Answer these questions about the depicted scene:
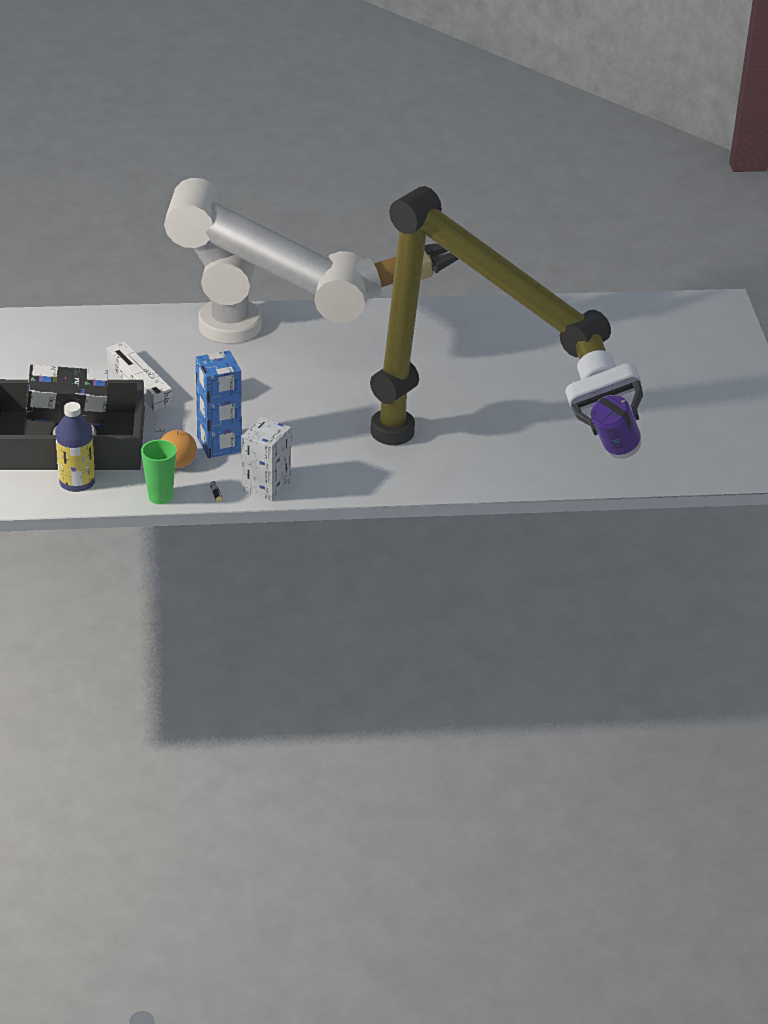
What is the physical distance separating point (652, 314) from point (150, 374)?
1114 millimetres

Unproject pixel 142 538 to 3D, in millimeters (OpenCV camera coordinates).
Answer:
(-561, 62, 5227)

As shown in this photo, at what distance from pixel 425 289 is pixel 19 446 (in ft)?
6.545

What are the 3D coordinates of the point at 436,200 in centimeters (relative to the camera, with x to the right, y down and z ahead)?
(9.7, -57.7, 416.5)

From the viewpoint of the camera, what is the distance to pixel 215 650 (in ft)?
16.174

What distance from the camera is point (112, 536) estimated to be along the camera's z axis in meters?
5.229

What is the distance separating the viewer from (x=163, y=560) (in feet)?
16.950

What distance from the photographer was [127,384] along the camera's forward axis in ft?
14.753

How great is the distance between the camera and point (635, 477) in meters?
4.428

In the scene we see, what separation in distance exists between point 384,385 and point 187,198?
586mm

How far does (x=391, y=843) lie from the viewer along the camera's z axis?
449.5 cm

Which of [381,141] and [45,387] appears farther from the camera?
[381,141]

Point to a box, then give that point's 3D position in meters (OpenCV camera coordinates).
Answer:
[266,458], at (-0.223, -0.102, 4.274)

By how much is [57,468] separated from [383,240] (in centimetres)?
212.5

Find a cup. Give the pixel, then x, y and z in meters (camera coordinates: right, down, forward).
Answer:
[159, 470], at (-0.424, -0.078, 4.252)

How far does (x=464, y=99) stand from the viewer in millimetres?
6966

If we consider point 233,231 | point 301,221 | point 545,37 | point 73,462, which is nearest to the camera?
point 73,462

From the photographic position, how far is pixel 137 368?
459.5cm

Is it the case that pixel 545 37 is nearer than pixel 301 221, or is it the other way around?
pixel 301 221
